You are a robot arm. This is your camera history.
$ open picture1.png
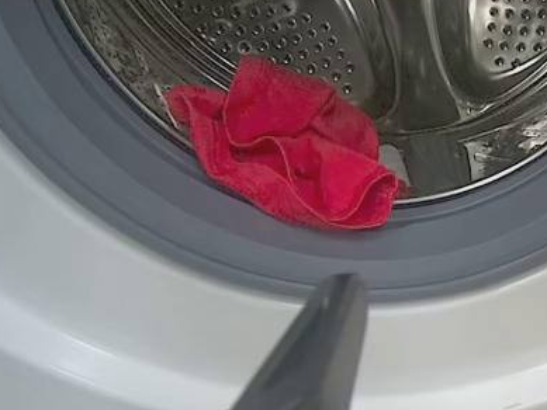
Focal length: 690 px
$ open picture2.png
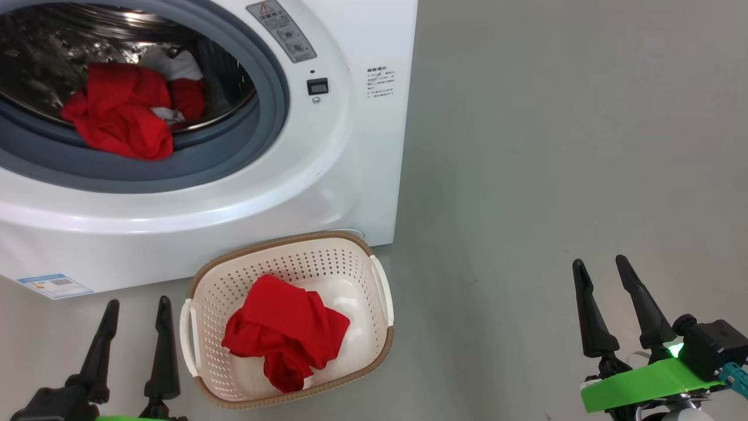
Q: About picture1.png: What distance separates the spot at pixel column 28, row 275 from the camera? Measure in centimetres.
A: 37.4 cm.
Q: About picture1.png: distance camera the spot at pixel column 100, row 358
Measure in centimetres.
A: 39.5 cm.
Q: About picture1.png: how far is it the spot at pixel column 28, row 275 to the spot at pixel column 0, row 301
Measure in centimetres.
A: 1.9 cm.
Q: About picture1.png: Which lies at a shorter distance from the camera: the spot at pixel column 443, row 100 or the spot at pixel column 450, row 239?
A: The spot at pixel column 450, row 239.
